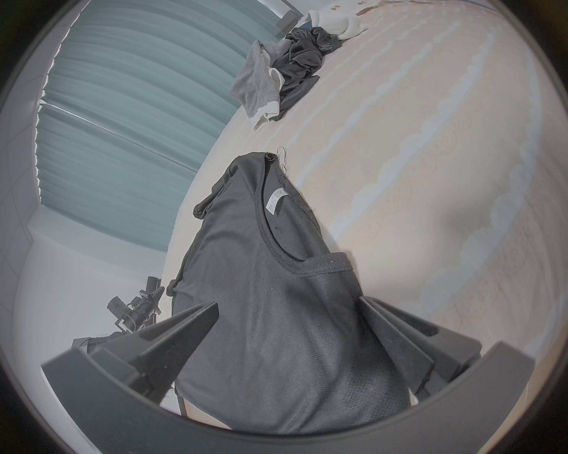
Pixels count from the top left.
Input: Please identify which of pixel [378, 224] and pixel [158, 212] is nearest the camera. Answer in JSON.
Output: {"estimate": "pixel [378, 224]"}
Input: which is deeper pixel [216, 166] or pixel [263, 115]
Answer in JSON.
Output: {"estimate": "pixel [216, 166]"}
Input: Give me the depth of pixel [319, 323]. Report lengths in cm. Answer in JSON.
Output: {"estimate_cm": 9.1}
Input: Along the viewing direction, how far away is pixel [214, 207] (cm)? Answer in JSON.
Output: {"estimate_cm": 32.8}
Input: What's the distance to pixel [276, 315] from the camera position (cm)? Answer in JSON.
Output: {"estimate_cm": 12.3}
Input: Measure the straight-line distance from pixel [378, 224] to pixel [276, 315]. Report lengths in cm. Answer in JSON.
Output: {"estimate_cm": 10.9}
